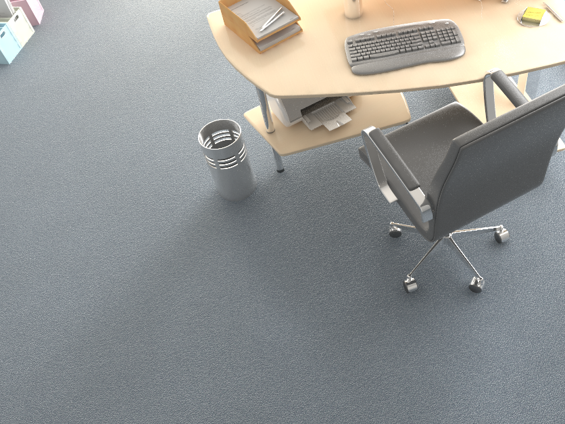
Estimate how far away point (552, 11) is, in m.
2.471
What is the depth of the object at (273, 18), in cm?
257.3
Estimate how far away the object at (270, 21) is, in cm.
255.5
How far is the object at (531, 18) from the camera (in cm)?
246.5
